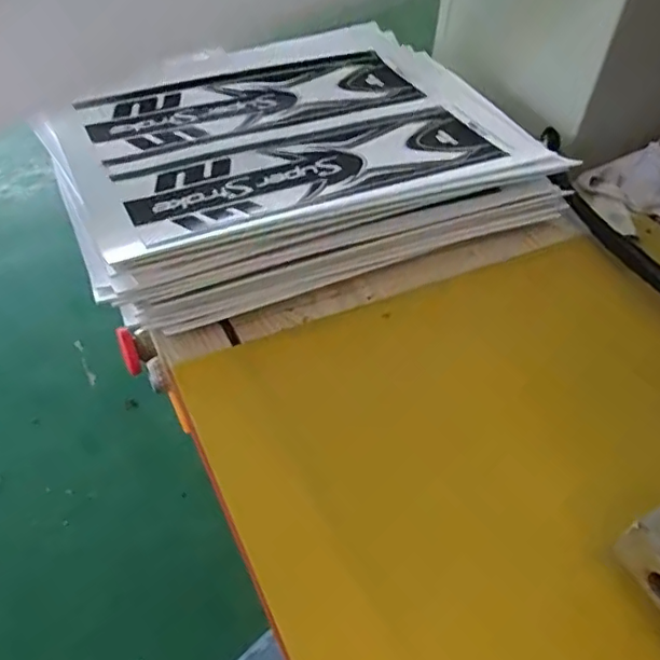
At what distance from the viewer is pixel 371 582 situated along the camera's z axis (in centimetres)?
44.6

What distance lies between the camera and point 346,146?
45.3 centimetres

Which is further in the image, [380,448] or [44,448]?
[44,448]

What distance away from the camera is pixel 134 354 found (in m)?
0.485

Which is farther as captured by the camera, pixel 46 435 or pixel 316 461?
pixel 46 435

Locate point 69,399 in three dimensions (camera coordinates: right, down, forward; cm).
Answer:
(-59.5, 15.9, 140.2)

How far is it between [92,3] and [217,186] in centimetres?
13.3

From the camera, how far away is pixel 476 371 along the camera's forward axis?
46.3 cm

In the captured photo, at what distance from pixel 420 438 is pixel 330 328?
115 mm

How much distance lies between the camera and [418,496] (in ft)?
1.506

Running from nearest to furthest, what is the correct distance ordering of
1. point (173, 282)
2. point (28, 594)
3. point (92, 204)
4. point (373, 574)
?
point (173, 282) < point (92, 204) < point (373, 574) < point (28, 594)

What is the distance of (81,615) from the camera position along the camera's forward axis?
1140 millimetres

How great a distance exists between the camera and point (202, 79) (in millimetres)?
502

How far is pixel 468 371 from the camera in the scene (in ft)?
1.514

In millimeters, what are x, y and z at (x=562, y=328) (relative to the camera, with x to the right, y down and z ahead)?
(178, -1, 469)

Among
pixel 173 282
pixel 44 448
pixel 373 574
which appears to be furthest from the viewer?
pixel 44 448

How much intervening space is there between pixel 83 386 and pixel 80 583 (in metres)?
0.452

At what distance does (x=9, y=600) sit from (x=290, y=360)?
101.1 cm

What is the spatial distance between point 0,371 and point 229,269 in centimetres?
127.7

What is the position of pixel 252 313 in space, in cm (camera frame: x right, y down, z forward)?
(-4.9, -1.1, 39.1)

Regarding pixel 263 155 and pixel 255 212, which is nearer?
pixel 255 212

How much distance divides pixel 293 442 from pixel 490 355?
0.533 feet

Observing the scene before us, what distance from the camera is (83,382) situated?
1.431m
